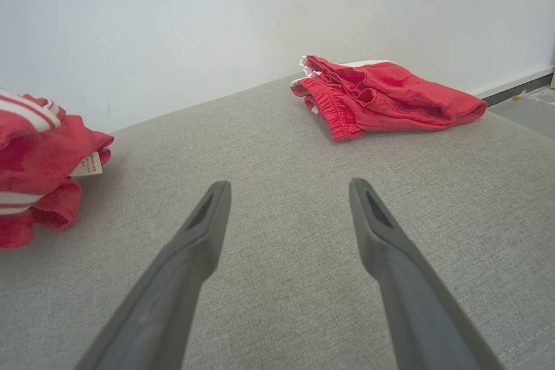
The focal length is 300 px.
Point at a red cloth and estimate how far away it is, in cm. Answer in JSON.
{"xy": [368, 98], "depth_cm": 28.3}
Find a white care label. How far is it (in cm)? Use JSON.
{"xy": [89, 168], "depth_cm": 28.4}
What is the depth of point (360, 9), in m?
0.661
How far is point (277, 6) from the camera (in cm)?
61.1
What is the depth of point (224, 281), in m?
0.201
